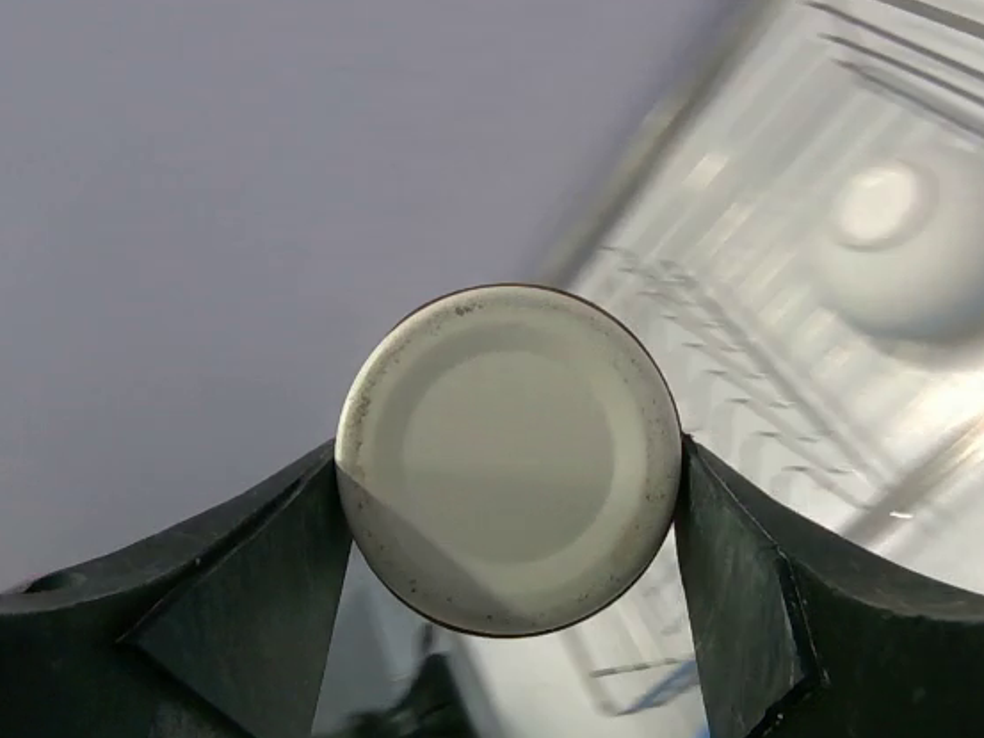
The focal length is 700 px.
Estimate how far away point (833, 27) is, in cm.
55.4
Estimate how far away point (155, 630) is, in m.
0.070
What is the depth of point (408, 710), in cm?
67.7
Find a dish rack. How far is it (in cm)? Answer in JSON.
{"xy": [910, 449], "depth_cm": 42.3}
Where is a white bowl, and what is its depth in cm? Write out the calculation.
Position in the image: (922, 253)
Endpoints: (891, 161), (952, 338)
Apparent span = √((952 − 891)² + (338 − 161)²) = 187 px
Real span ≈ 10.9 cm
Distance from the camera = focal length × real span ÷ apparent span = 700 × 10.9 ÷ 187 = 40.8 cm
